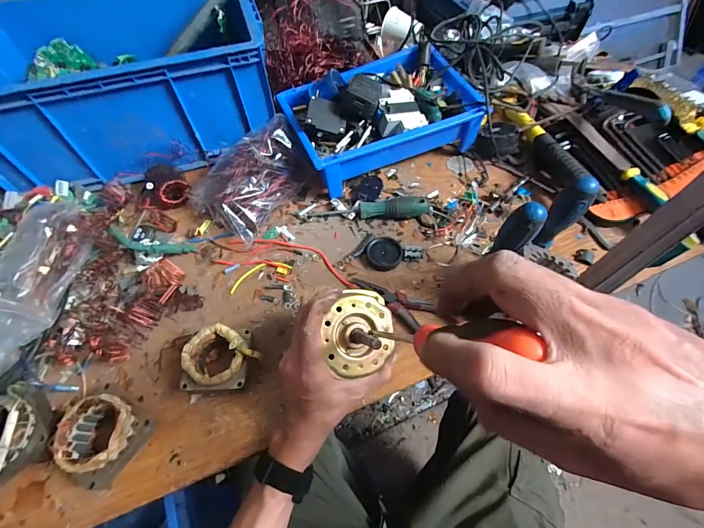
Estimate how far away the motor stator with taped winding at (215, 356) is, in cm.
41.7
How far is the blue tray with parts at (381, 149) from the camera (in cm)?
60.3
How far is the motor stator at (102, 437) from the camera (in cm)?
37.6
